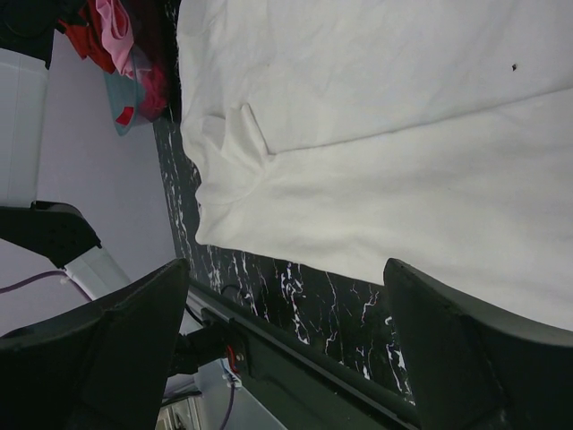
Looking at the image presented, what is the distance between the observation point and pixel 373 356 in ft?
1.09

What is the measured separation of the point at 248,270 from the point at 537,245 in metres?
0.39

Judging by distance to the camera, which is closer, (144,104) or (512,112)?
(512,112)

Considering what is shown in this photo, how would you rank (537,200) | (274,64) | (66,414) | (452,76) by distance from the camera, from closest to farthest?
(66,414), (537,200), (452,76), (274,64)

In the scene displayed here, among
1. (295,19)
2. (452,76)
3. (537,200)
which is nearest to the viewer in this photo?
(537,200)

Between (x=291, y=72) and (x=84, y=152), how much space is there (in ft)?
2.00

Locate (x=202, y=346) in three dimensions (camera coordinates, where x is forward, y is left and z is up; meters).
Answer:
(0.607, 0.152, -0.221)

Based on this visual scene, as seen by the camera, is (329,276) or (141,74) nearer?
(329,276)

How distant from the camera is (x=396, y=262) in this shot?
135 mm

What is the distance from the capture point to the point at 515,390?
0.207ft

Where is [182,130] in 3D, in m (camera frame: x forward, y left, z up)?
(0.600, 0.185, 0.152)

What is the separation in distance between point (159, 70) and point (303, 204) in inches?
16.41

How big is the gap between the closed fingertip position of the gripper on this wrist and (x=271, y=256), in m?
0.30

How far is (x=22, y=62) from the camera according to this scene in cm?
38.3

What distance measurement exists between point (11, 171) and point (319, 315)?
0.39 metres

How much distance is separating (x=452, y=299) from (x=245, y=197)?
16.08 inches

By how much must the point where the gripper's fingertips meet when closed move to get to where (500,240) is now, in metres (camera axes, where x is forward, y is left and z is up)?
(0.064, -0.131, 0.006)

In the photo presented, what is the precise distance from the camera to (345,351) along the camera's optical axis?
0.37 metres

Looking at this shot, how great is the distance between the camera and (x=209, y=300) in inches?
27.98

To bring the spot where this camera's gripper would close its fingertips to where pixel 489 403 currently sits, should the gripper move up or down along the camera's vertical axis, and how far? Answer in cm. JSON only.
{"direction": "down", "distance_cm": 1.9}

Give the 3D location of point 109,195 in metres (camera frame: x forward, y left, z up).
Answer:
(0.795, 0.412, 0.053)

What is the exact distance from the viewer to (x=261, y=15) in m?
0.37

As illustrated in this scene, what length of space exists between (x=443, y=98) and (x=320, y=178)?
5.60 inches

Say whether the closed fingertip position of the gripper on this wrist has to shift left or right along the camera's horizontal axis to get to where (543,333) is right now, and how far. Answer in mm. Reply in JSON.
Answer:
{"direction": "right", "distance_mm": 52}

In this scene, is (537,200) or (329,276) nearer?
(537,200)

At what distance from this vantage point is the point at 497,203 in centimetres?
20.9

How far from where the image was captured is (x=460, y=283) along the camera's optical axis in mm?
241
